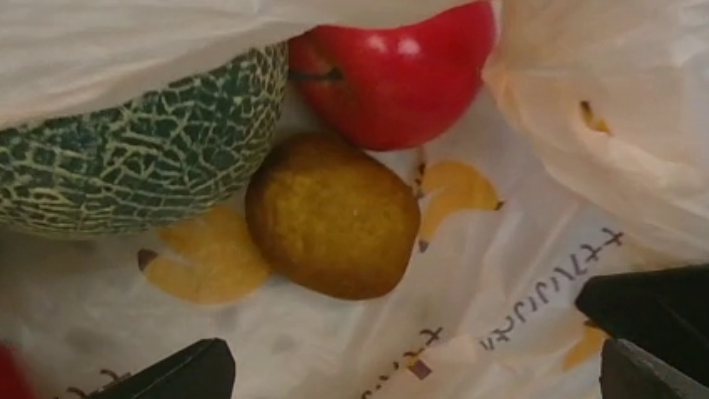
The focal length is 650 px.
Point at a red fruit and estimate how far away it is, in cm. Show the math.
Position in the image: (389, 89)
Opposite edges: (304, 97), (480, 69)
Apparent span = √((480 - 304)² + (97 - 69)²) = 178 px
True span ≈ 6.6 cm
Distance = focal length × true span / apparent span = 650 × 6.6 / 178 = 24.1 cm
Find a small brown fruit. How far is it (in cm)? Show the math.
Position in the image: (332, 219)
Opposite edges: (296, 283), (366, 156)
Apparent span = √((366 - 296)² + (283 - 156)²) = 145 px
True span ≈ 5.4 cm
Distance = focal length × true span / apparent span = 650 × 5.4 / 145 = 24.2 cm
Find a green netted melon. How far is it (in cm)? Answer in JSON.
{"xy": [144, 164], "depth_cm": 16.3}
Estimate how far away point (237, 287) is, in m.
0.260
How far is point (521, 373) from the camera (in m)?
0.250
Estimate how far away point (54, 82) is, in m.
0.120
